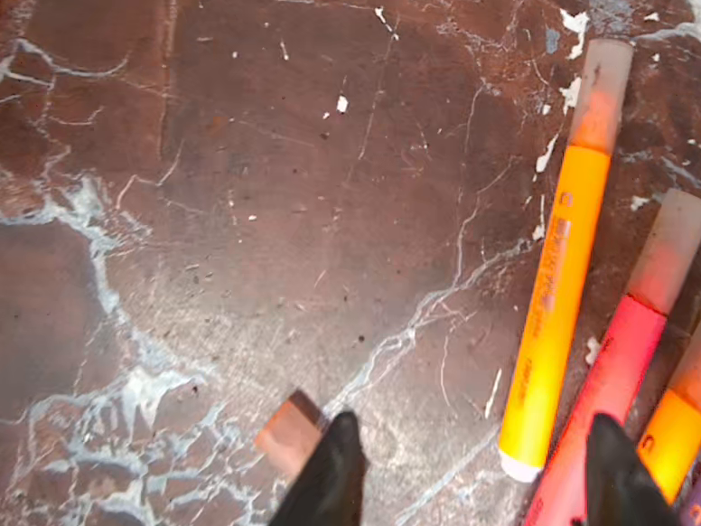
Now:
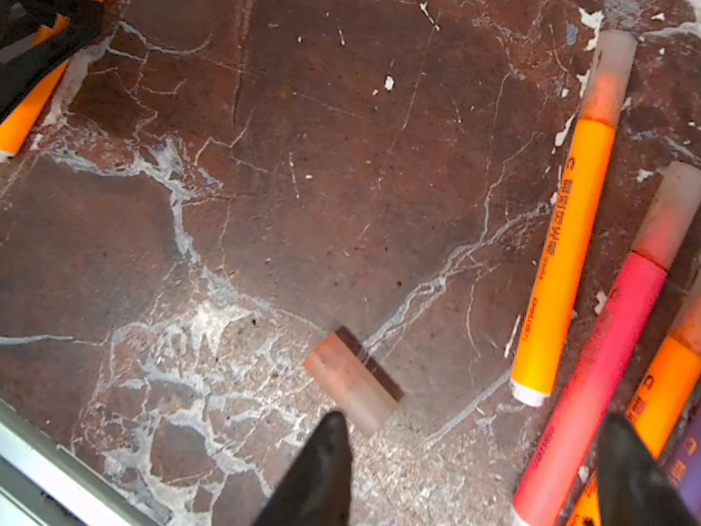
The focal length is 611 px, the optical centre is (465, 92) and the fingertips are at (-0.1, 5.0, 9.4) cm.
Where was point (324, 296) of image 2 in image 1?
[275, 356]
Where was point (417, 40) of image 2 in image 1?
[373, 52]
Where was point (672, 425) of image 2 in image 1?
[676, 489]
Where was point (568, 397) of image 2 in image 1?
[559, 461]
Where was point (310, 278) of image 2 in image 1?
[258, 336]
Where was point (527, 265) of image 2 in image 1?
[508, 311]
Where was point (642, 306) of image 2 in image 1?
[640, 357]
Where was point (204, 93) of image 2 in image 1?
[125, 123]
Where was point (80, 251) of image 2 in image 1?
out of view
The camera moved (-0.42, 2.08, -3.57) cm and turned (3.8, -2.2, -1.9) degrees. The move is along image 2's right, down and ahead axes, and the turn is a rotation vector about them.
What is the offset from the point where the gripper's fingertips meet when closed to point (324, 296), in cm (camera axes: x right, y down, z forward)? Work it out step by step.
Same point in image 1: (275, 356)
Lens distortion: small
With the camera's turn undone = (275, 356) rotated by (-3.8, 2.2, 1.9) degrees = (286, 396)
Shift in y = 396 - 296 = 100 px
Pixels from centre = 396 - 92 = 304 px
Depth = (focal length * move down - pixels from centre * move ahead) / shift = (611 * 2.08 - 304 * (-3.57)) / 100 = (1270.88 - (-1085.28)) / 100 = 2356.16 / 100 = 23.6 cm
Right of the camera ≈ -5.4 cm
Down from the camera ≈ 7.4 cm
From the fingertips = (right, down, depth) - fingertips = (-5.4, 7.4, 23.6) - (-0.1, 5.0, 9.4) = (-5.3, 2.4, 14.2) cm
Between the fingers? no
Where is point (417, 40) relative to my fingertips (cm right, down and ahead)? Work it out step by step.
Same point in image 1: (373, 52)
Lens distortion: small
With the camera's turn undone = (373, 52) rotated by (-3.8, 2.2, 1.9) degrees = (398, 90)
Shift in y = 90 - 40 = 50 px
Pixels from centre = 90 - 92 = -2 px
Depth = (focal length * move down - pixels from centre * move ahead) / shift = (611 * 2.08 - (-2) * (-3.57)) / 50 = (1270.88 - 7.14) / 50 = 1263.74 / 50 = 25.3 cm
Right of the camera = (x - centre x) * depth / focal length = (417 - 465) * 25.3 / 611 = -2.0 cm
Down from the camera = (y - centre y) * depth / focal length = (40 - 92) * 25.3 / 611 = -2.2 cm
From the fingertips = (right, down, depth) - fingertips = (-2.0, -2.2, 25.3) - (-0.1, 5.0, 9.4) = (-1.9, -7.2, 15.9) cm
Between the fingers? no
